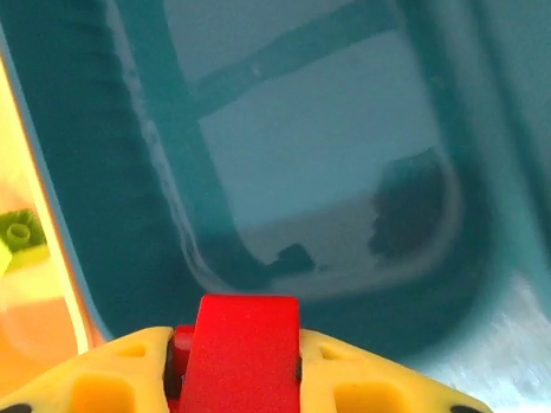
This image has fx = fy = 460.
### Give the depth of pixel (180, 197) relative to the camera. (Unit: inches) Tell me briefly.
9.3 inches or so.

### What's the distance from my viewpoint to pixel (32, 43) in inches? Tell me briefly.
Roughly 7.6 inches.

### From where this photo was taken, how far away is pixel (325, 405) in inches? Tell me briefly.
Depth: 2.6 inches.

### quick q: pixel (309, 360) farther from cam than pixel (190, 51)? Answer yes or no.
no

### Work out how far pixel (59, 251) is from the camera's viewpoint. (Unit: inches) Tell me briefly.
Roughly 7.6 inches from the viewpoint.

